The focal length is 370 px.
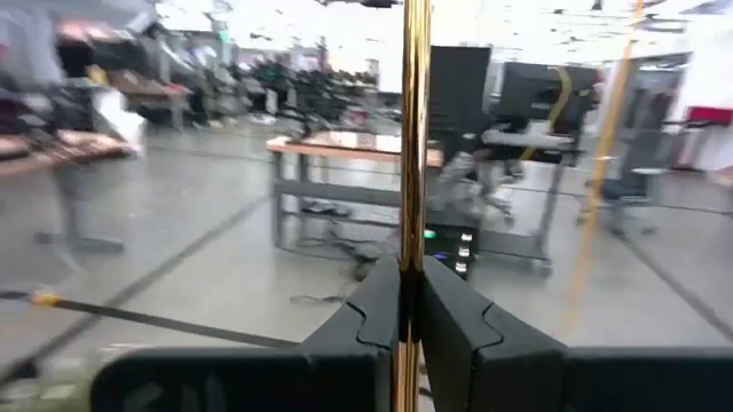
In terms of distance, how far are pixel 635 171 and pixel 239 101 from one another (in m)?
5.126

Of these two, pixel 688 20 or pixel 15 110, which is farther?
pixel 688 20

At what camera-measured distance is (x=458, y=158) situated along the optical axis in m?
3.050

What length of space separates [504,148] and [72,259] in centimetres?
337.8

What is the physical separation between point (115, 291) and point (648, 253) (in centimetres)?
449.2

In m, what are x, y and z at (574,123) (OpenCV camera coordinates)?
(1.620, -0.669, 2.874)

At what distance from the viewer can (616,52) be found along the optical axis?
3.512m

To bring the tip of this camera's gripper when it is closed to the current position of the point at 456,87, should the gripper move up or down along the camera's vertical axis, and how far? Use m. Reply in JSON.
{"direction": "up", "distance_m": 0.959}

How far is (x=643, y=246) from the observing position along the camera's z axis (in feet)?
11.965

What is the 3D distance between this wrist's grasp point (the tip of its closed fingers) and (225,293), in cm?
257.0

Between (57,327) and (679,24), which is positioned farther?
(679,24)

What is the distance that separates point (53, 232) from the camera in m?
2.962

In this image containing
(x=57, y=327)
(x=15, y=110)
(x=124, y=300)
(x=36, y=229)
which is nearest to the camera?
(x=57, y=327)

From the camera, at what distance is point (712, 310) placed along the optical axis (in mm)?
2674

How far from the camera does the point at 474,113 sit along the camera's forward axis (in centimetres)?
290.3

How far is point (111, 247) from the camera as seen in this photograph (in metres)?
2.857

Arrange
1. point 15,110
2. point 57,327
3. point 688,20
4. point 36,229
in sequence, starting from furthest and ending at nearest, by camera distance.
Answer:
point 688,20
point 36,229
point 15,110
point 57,327

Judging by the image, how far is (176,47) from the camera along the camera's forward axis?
5.253 meters

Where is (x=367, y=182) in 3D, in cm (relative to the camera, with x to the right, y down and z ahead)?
(-0.7, -21.3, 308.0)

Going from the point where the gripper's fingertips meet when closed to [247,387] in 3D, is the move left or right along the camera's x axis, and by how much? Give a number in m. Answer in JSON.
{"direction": "left", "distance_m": 0.022}

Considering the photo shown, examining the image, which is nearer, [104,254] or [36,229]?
[104,254]

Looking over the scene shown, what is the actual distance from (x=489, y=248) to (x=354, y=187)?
4.205 ft

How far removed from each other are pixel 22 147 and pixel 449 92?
9.360 feet

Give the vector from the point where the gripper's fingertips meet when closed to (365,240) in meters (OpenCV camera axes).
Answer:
(-0.029, 0.275, 3.200)

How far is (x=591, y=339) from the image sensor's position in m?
2.286

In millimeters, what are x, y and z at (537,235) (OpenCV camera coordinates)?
(1564, 249, 3385)

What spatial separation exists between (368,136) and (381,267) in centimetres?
305.4
